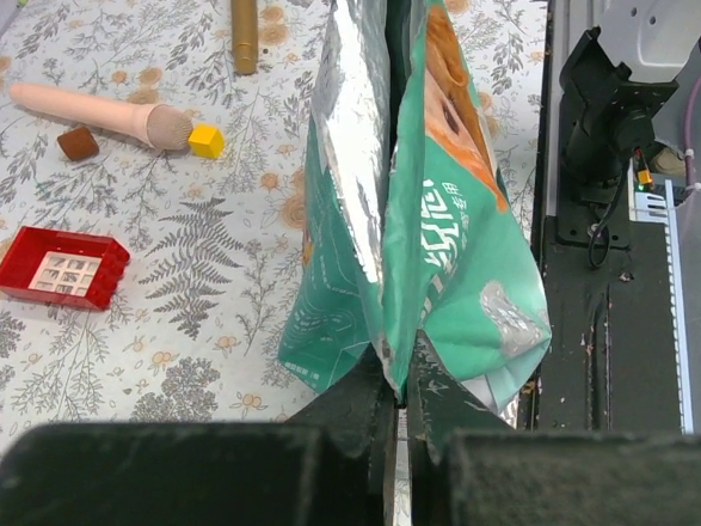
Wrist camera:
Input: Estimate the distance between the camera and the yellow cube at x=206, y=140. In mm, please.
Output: 574 mm
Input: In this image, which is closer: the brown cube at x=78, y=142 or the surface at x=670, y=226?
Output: the surface at x=670, y=226
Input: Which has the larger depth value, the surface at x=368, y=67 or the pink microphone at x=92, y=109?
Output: the pink microphone at x=92, y=109
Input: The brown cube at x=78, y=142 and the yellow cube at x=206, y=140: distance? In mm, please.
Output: 145 mm
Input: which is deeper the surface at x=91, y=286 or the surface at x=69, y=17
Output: the surface at x=69, y=17
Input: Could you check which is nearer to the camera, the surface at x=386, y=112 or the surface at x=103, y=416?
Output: the surface at x=386, y=112
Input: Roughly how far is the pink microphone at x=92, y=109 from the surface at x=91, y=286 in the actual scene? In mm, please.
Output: 226 mm
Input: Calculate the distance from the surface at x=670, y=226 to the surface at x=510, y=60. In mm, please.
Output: 279 mm
